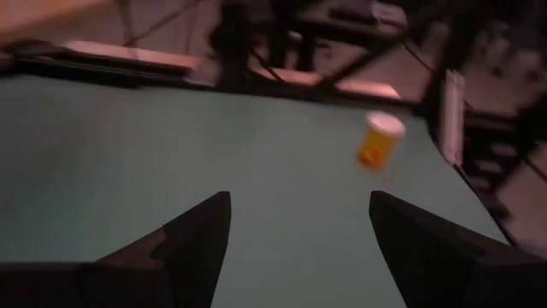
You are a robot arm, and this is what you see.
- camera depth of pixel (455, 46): 17.2 inches.
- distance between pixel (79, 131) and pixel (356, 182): 14.9 inches.
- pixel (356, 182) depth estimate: 14.3 inches.
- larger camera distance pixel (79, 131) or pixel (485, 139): Pixel (485, 139).
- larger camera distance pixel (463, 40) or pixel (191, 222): Pixel (463, 40).
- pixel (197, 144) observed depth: 15.1 inches.
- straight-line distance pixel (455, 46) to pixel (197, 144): 16.9 inches.
